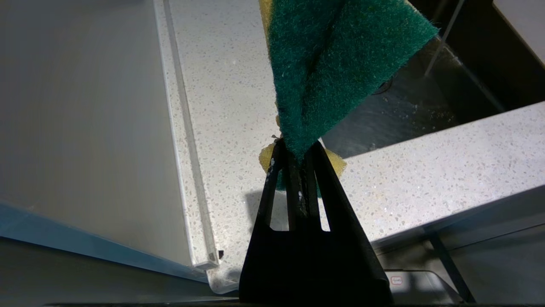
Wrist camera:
Question: How far away from the viewer does point (x=493, y=268) sit? No need to be exact.
Answer: around 795 mm

Question: Please report the distance between the lens and point (x=384, y=182). No need to be exact.
Answer: around 316 mm

Question: Which is more close to camera, point (x=189, y=52) or point (x=410, y=256)?
Answer: point (x=189, y=52)

Question: What's the as-the-crow-flies distance from point (x=519, y=183) to point (x=465, y=202)? No need to be exact.
Answer: around 70 mm

Question: In this picture, how far from the camera is point (x=519, y=183)? No need to be exact.
Answer: around 310 mm

Question: How far off is point (x=465, y=202) from whoever took this picture? No need to be exact.
Answer: around 302 mm

Question: Taking depth into account, what's the distance between point (x=230, y=276) and point (x=410, y=256)? No need to be exact.
Answer: around 926 mm

